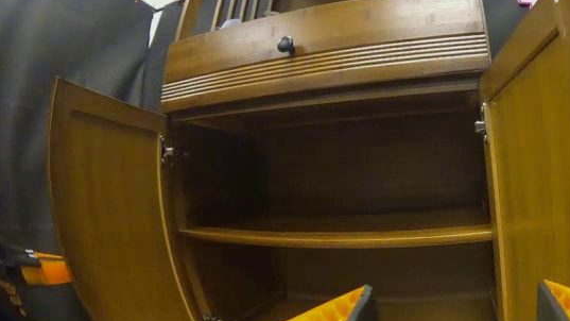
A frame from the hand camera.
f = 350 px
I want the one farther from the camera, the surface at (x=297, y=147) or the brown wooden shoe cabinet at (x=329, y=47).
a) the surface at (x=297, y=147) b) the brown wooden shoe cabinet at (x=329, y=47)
a
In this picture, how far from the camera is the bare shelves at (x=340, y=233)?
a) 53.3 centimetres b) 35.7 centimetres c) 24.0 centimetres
a
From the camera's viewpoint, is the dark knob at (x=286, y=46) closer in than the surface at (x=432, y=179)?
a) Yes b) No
a
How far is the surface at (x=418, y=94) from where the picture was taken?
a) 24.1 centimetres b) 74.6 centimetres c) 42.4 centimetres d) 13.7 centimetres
c
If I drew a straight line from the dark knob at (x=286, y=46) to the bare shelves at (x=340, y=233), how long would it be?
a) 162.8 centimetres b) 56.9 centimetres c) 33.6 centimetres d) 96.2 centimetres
c
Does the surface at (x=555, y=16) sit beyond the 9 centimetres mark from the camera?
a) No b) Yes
b
